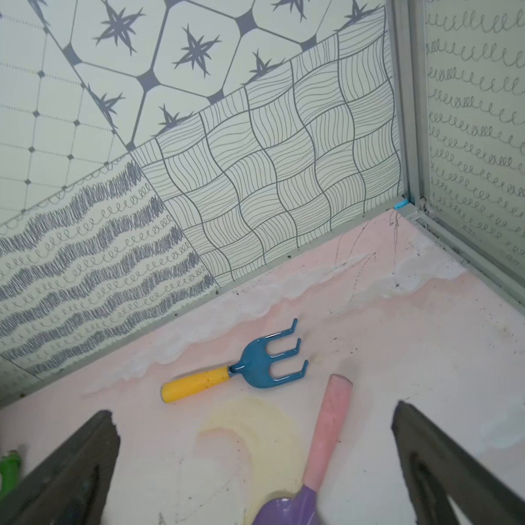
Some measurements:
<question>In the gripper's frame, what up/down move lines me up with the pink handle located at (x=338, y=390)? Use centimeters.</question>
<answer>Down by 16.7 cm.</answer>
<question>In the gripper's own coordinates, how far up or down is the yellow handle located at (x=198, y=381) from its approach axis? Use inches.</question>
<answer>Down by 9.2 in.</answer>
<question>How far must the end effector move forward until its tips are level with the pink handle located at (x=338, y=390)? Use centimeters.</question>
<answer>15.5 cm.</answer>
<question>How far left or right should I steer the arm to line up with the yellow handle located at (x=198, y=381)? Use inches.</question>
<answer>Left by 2.9 in.</answer>
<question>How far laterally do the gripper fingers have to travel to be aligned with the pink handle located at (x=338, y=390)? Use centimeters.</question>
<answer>Right by 9.0 cm.</answer>
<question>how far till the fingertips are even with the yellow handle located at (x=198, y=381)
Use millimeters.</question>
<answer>225 mm.</answer>
